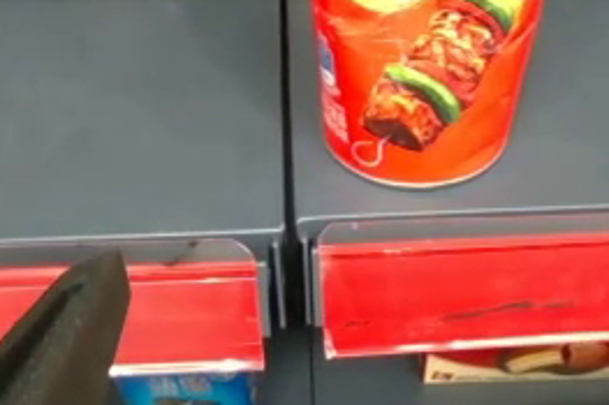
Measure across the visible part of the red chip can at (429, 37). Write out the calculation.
Physical size: about 6.1 cm
Opposite edges: (316, 37), (533, 37)
Size in the image = 533 - 316 = 217 px
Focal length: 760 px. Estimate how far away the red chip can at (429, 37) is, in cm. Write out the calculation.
Depth = focal length * physical size / size in the image = 760 * 6.1 / 217 = 21.4 cm
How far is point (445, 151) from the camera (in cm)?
23.0
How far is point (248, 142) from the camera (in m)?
0.257
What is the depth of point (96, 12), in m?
0.300
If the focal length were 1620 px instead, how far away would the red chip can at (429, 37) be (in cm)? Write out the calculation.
Depth = focal length * physical size / size in the image = 1620 * 6.1 / 217 = 45.5 cm
